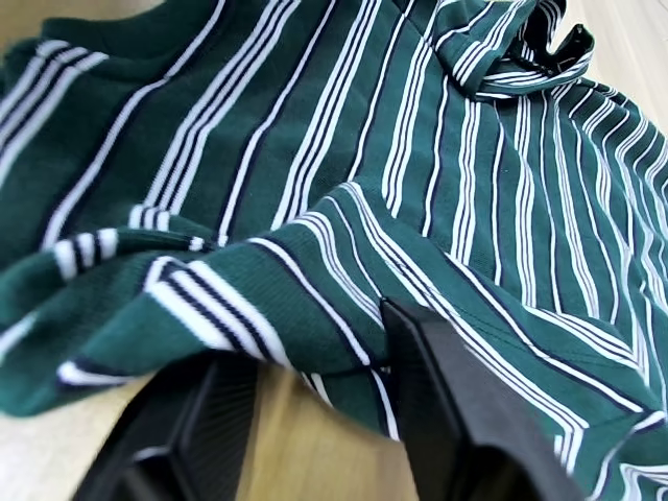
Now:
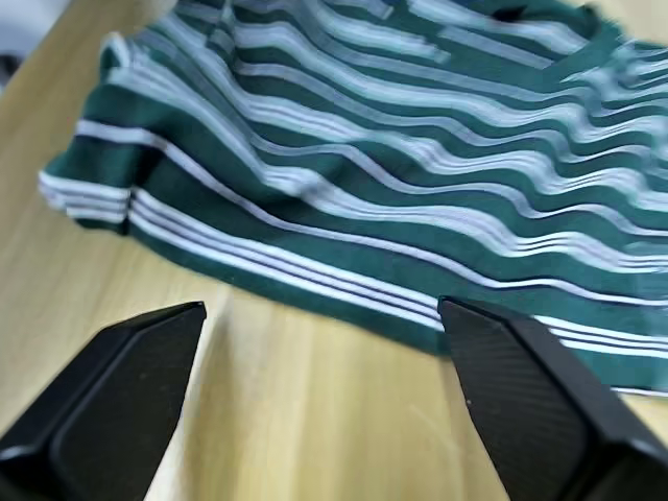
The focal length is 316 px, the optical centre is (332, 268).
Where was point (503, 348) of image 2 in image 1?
on the gripper
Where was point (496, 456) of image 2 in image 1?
on the gripper
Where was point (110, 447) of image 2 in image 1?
on the gripper
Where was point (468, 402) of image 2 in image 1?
on the gripper
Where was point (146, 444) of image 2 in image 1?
on the gripper
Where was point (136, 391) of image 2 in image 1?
on the gripper
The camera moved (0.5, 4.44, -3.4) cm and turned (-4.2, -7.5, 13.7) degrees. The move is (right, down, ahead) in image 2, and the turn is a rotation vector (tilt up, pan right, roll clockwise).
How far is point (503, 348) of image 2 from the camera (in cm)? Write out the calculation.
Match in image 1: it moves with the camera, so can't triangulate
Estimated depth ≈ 6.8 cm
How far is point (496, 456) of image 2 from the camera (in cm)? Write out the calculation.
Match in image 1: it moves with the camera, so can't triangulate
Estimated depth ≈ 7.3 cm
